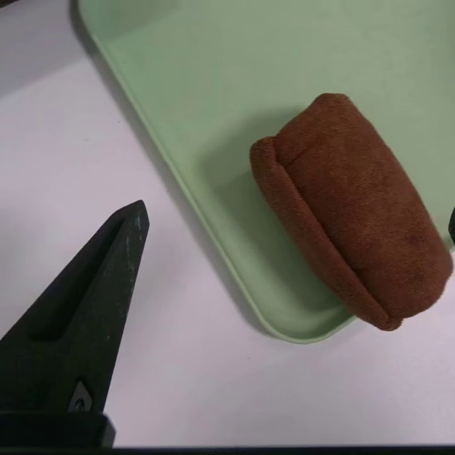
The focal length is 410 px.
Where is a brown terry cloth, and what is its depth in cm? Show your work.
Pixel: (335, 187)
Edge pixels: (291, 120), (419, 311)
Size in the image = √((419 − 291)² + (311 − 120)²) = 230 px
Physical size ≈ 12.0 cm
Depth = focal length × physical size / size in the image = 410 × 12.0 / 230 = 21.4 cm
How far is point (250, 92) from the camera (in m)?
0.269
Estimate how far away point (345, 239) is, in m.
0.210
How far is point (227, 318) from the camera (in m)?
0.255
